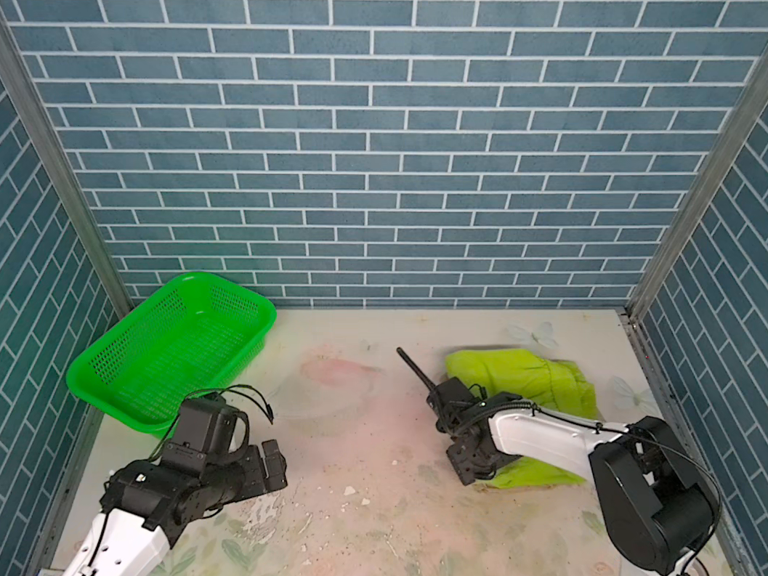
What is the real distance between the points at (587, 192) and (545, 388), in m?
0.40
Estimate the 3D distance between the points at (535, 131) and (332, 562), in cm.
82.5
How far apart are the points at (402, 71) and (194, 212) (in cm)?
49.0
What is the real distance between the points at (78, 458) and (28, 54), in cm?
71.6
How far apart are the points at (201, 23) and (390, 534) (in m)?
0.87
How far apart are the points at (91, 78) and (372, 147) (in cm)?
48.7
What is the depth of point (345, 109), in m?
0.92
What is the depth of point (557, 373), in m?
1.03
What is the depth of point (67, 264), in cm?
105.4
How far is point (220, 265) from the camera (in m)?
1.20
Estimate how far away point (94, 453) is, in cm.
101.9
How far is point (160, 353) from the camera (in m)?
1.16
